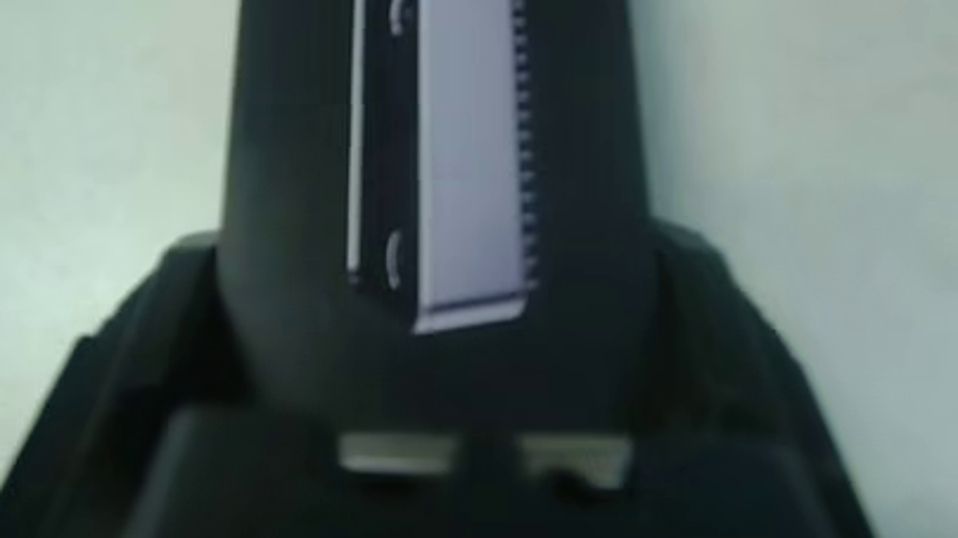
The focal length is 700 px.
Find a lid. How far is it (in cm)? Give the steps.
Pixel: (437, 55)
Opposite edges: (235, 80), (634, 80)
Apparent size = 634 - 235 = 399 px
Real size ≈ 5.8 cm
Distance = focal length * real size / apparent size = 700 * 5.8 / 399 = 10.2 cm
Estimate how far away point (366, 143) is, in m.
0.098
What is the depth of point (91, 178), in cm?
13.1
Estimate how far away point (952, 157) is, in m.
0.113
